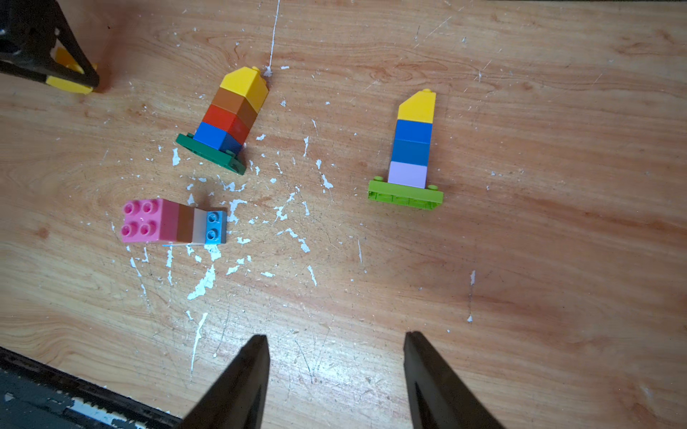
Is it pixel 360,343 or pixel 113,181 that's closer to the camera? Pixel 360,343 sits closer.
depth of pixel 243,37 Pixel 243,37 sits about 29.7 cm away.
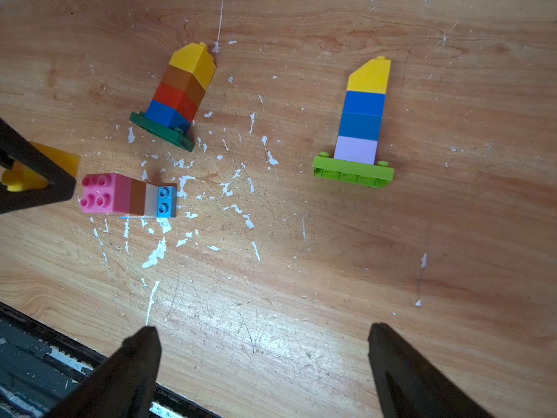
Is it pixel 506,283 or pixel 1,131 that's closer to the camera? Pixel 1,131 sits closer.
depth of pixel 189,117 Pixel 189,117 sits about 25.4 cm away.
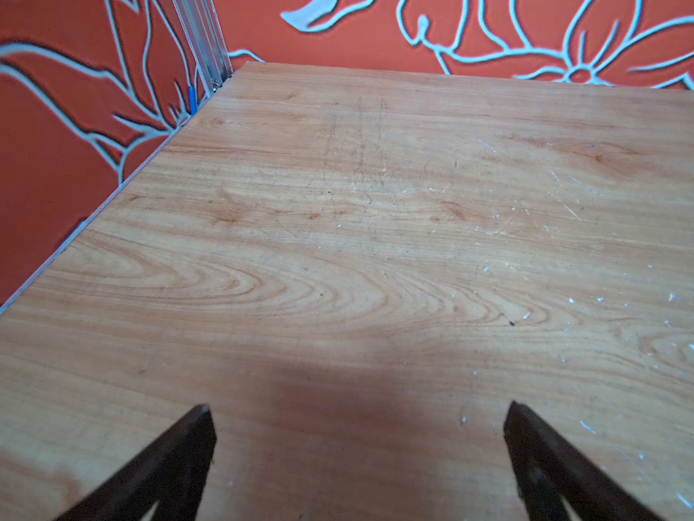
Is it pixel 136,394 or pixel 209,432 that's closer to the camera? Pixel 209,432 sits closer.
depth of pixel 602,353 Pixel 602,353 sits about 16.4 cm away.
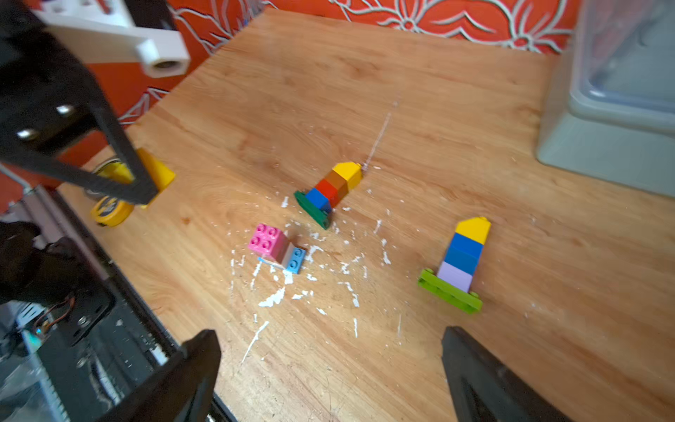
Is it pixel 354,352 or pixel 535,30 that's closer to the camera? Pixel 354,352 sits closer.
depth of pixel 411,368 Pixel 411,368 sits about 25.4 cm away.
